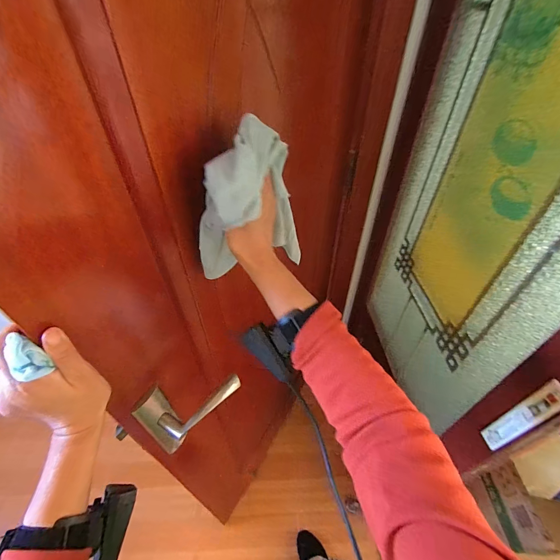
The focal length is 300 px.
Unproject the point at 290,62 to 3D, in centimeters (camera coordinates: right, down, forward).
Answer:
(2.1, -47.9, 67.3)

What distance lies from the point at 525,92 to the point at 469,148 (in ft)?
0.357

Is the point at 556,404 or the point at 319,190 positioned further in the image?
the point at 319,190

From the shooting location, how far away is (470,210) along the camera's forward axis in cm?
52.7

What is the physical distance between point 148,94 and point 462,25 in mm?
537

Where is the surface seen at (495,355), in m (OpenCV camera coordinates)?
(0.338, 0.119, 0.497)

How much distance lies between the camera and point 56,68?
19.6 centimetres

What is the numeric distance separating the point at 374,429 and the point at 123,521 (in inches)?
10.84

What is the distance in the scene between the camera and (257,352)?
342mm

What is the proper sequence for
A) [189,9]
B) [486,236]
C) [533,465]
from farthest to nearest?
1. [533,465]
2. [486,236]
3. [189,9]

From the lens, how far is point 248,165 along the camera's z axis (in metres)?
0.299

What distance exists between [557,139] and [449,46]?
0.295 metres

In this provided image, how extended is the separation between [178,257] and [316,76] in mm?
581

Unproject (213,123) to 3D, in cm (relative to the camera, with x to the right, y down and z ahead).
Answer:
(-7.6, -17.8, 34.1)

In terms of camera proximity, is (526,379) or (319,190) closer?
(526,379)

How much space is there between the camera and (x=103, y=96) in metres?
0.232

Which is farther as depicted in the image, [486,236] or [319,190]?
[319,190]

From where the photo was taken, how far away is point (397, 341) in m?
0.854

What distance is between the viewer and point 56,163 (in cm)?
21.4

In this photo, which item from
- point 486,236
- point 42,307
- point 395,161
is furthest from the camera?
point 395,161

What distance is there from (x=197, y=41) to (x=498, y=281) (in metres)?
0.512

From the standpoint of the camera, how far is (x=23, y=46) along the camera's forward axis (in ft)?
0.583

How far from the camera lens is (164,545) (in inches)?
39.68
